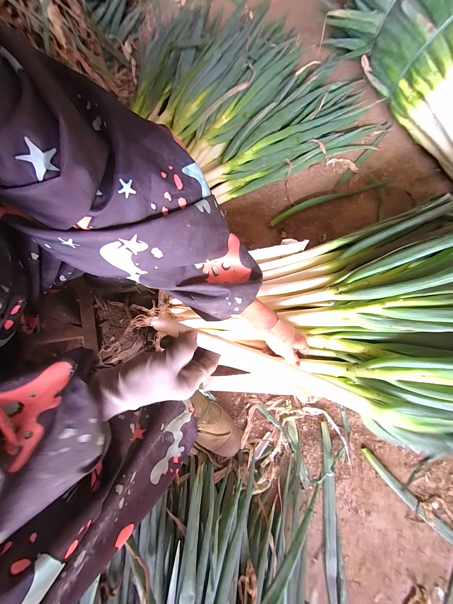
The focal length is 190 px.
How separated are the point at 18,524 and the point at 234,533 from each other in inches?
14.76

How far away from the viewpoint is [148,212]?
0.192m

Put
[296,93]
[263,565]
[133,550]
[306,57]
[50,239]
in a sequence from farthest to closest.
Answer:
[306,57] → [296,93] → [263,565] → [133,550] → [50,239]

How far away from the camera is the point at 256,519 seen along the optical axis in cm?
43.9

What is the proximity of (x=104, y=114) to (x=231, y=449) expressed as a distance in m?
0.584

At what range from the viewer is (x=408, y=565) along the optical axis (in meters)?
0.449

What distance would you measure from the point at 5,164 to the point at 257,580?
71.6cm

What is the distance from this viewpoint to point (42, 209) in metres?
0.143

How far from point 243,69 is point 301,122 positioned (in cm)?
24.5

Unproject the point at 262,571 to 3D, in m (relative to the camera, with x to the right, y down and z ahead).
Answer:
(0.071, 0.537, 0.389)

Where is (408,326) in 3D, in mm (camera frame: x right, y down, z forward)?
(314, 42, 337)

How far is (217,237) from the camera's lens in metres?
0.236

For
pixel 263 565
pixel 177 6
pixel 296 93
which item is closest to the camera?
pixel 263 565

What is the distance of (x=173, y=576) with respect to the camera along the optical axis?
1.027ft

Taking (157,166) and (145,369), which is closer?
(157,166)

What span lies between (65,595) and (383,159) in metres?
1.146

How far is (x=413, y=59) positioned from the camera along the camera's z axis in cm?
54.8

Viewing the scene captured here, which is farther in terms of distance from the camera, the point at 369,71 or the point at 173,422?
the point at 369,71

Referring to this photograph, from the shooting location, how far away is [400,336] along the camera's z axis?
0.367 metres

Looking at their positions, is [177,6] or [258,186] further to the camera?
[177,6]

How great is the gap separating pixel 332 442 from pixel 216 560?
1.109 feet

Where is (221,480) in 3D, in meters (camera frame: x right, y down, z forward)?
(-0.013, 0.425, 0.464)

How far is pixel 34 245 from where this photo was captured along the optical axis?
0.790 feet
